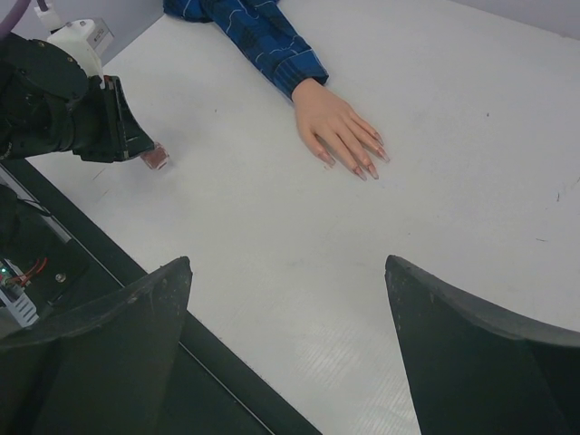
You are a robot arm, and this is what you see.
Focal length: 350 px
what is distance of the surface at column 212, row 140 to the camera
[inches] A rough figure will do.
23 inches
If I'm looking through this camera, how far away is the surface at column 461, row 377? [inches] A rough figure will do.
3 inches
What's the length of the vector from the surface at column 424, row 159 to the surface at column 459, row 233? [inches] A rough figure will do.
5 inches
